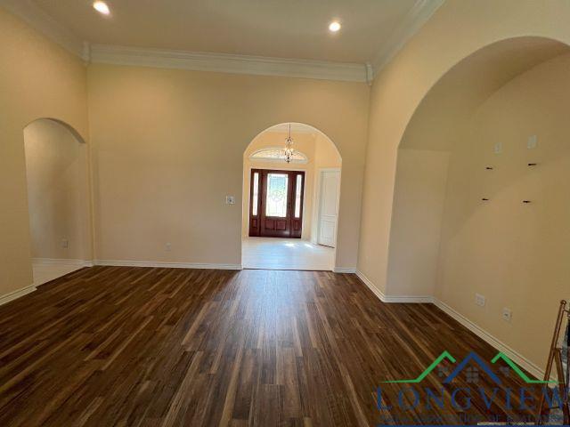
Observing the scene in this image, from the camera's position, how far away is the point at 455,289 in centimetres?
312

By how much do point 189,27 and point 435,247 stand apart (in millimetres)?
4475

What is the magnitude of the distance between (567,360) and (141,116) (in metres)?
5.51

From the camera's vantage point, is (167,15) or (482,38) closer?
(482,38)

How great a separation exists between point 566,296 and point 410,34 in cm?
312

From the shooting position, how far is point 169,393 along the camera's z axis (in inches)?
70.1

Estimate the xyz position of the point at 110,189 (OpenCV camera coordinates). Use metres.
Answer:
(-3.02, -0.41, 4.35)

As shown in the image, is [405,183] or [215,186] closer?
[405,183]

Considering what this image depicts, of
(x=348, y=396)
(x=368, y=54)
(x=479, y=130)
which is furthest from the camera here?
(x=368, y=54)

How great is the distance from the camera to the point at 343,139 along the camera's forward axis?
438cm

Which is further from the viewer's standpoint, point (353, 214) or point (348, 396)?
point (353, 214)

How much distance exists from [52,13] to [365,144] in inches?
188

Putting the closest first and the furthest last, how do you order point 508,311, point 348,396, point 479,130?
point 348,396 < point 508,311 < point 479,130

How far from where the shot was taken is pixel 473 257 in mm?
2877

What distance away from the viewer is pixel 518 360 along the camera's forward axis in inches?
89.1

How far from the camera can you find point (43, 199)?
434 centimetres

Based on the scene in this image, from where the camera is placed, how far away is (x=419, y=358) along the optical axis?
7.50ft

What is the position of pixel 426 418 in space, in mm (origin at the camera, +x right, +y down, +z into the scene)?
(933, 1357, 1655)

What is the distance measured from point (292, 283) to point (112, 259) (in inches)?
128

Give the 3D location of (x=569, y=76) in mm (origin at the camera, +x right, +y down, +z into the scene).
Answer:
(2236, -1081, 1968)

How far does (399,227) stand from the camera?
338 cm

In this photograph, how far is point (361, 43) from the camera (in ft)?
11.7

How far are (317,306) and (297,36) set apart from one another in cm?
368
